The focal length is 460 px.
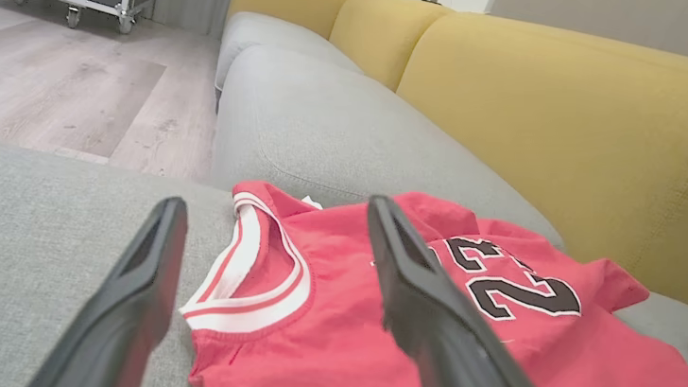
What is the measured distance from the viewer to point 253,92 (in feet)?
3.21

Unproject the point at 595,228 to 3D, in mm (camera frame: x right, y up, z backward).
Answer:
(420, -58, -847)

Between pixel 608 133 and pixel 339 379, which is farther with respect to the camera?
pixel 608 133

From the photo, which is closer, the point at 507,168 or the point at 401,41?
the point at 507,168

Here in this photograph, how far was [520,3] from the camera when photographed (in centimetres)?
173.2

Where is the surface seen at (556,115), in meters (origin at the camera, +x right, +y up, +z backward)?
(0.423, 0.158, -0.995)

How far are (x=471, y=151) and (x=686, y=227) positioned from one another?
515mm

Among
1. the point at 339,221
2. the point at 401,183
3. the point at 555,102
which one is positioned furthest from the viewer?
the point at 555,102

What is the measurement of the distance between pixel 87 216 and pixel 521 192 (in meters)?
0.90

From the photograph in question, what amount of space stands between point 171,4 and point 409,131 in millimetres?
2836

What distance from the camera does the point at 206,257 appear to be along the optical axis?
308 mm

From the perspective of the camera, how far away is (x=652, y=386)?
0.36m

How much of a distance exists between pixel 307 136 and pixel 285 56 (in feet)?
2.41

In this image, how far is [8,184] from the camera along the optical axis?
30.0cm

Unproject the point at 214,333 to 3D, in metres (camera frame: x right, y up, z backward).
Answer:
(-0.065, -0.070, -0.226)

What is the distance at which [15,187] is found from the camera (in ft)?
0.98

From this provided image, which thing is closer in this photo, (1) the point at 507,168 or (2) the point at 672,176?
(2) the point at 672,176

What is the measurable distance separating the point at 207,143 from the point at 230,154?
80.2cm

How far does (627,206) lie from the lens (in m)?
0.81

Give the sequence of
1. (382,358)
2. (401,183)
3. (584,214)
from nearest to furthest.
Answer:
(382,358), (401,183), (584,214)

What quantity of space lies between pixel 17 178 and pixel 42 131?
1.01 meters

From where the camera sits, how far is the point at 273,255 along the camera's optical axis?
1.057 ft

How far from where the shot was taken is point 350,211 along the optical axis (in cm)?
40.6
